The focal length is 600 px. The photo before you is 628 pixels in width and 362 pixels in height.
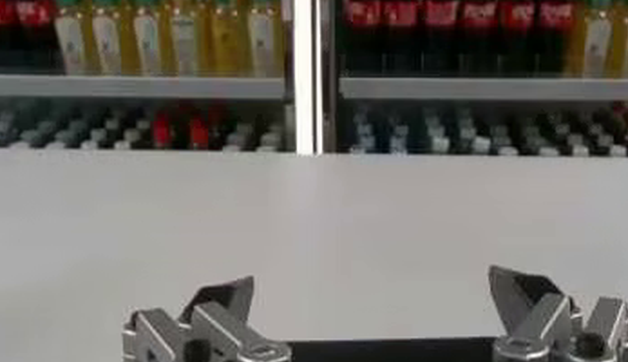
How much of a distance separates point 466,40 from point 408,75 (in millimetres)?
125

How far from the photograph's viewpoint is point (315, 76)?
1022mm

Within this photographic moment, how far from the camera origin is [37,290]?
0.424 m

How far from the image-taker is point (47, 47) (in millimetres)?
1183

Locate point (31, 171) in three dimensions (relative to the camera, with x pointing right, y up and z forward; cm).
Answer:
(-26.9, 1.0, 59.5)

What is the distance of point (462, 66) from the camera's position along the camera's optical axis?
1.118 metres

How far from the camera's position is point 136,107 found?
1.434 m

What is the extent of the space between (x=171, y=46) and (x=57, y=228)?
725 millimetres

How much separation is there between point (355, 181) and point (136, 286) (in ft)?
0.727

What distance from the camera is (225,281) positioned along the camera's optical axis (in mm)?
428

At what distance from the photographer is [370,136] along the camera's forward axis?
125.9 centimetres

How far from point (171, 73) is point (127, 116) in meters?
0.276

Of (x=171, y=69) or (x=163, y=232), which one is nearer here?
(x=163, y=232)

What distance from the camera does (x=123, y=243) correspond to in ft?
1.553

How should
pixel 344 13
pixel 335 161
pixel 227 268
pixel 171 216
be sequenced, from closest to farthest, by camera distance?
1. pixel 227 268
2. pixel 171 216
3. pixel 335 161
4. pixel 344 13

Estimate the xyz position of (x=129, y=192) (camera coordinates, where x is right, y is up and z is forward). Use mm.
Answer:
(-164, -10, 551)

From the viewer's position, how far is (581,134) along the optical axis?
1233 millimetres

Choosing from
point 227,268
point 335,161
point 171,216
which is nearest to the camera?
point 227,268

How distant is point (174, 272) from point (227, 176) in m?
0.152

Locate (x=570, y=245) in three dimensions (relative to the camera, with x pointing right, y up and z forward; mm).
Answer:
(200, -50, 454)

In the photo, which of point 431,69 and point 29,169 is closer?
point 29,169

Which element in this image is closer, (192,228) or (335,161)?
(192,228)

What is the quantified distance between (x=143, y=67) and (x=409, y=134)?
1.829 ft
